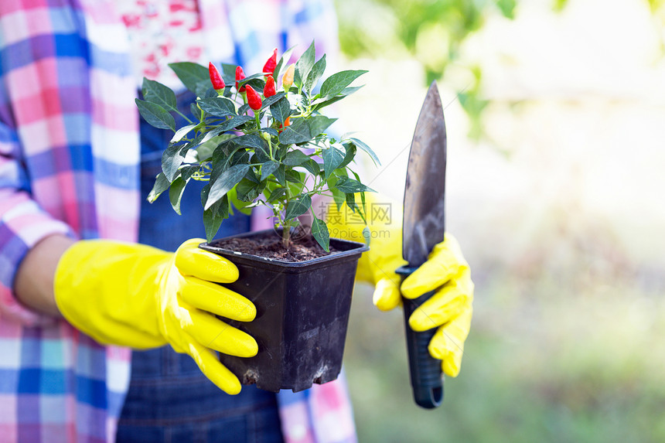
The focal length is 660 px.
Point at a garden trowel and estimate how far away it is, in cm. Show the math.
Location: (424, 237)
Edges: (422, 407), (434, 82)
Size in pixels = √((434 − 422)² + (407 − 82)²) = 325 px
Real size ≈ 30.4 cm
Distance = focal length × real size / size in pixels = 660 × 30.4 / 325 = 61.7 cm
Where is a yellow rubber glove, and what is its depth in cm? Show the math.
Location: (156, 301)
Edges: (57, 268), (255, 341)
Size in pixels = √((255 − 57)² + (341 − 268)²) = 211 px
Real size ≈ 21.2 cm
Distance = focal length × real size / size in pixels = 660 × 21.2 / 211 = 66.3 cm
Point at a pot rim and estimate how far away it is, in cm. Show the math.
Location: (318, 261)
Edges: (199, 246), (369, 249)
Size in pixels = √((369 − 199)² + (249 − 246)²) = 170 px
Real size ≈ 13.7 cm
Distance = focal length × real size / size in pixels = 660 × 13.7 / 170 = 53.2 cm
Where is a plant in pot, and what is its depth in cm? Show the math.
Location: (275, 178)
Edges: (238, 66), (312, 382)
Size in pixels = √((312 − 238)² + (382 − 66)²) = 325 px
Real size ≈ 25.9 cm
Distance = focal length × real size / size in pixels = 660 × 25.9 / 325 = 52.6 cm
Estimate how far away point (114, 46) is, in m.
0.742
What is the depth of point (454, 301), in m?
0.651
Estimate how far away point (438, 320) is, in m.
0.635
